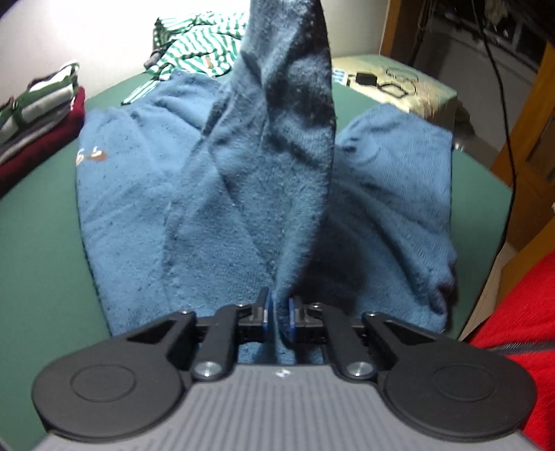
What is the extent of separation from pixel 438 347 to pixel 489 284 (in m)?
1.44

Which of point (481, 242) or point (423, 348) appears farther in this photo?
point (481, 242)

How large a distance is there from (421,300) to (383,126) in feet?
0.80

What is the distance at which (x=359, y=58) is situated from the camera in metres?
0.95

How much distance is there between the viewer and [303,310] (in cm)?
11.0

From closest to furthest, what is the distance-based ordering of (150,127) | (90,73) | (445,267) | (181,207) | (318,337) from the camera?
(318,337) < (445,267) < (181,207) < (150,127) < (90,73)

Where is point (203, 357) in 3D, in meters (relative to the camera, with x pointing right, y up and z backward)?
(-0.023, -0.036, -0.063)

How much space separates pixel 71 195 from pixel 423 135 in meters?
0.48

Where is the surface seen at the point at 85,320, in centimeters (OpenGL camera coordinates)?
(-16.6, -7.6, -15.7)

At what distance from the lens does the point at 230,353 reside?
6.7cm

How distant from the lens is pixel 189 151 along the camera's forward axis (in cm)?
26.6

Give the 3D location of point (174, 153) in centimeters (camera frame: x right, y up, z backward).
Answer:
(-12.7, 8.9, -27.2)

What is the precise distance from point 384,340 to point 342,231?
0.466ft

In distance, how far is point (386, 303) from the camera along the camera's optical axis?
0.17 metres

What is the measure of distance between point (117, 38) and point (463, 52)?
8.644ft

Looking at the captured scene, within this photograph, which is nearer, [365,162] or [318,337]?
[318,337]

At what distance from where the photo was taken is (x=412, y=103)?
684 mm

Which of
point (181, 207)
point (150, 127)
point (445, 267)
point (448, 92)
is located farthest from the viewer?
point (448, 92)

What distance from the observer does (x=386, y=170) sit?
0.856 feet

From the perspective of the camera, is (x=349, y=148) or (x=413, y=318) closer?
(x=413, y=318)

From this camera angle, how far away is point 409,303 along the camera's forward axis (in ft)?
0.56

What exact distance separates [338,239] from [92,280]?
22.0 centimetres

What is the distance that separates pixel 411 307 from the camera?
167mm
